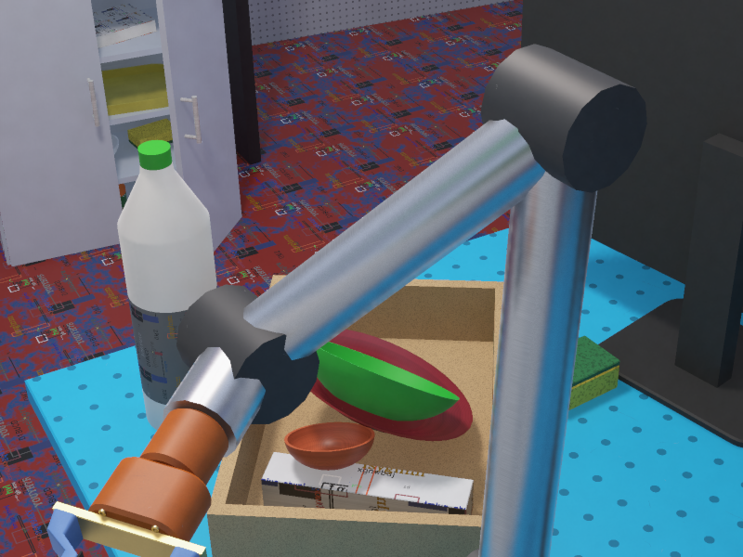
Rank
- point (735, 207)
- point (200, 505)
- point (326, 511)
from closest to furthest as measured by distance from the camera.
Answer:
point (200, 505) < point (326, 511) < point (735, 207)

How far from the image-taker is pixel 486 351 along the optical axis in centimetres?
145.1

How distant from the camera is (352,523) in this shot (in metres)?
1.134

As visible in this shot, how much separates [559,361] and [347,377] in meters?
0.382

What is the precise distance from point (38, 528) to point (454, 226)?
5.312ft

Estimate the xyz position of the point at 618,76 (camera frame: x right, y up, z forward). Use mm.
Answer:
(253, 208, 1348)

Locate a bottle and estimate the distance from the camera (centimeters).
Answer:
(162,269), 123.5 centimeters

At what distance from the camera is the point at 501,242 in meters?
1.645

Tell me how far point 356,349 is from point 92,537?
63.2cm

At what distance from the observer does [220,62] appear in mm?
2798

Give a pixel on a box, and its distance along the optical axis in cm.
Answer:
(363,488), 121.6 cm

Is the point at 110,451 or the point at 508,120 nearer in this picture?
the point at 508,120

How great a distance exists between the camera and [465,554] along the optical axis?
1143mm

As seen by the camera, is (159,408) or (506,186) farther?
(159,408)

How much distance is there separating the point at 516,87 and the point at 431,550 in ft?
1.711

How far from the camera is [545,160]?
0.747m

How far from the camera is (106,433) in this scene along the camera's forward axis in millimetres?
1354

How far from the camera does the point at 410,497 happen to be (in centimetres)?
120.5

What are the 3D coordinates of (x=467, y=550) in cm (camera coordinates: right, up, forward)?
(8.4, -23.6, 113.9)
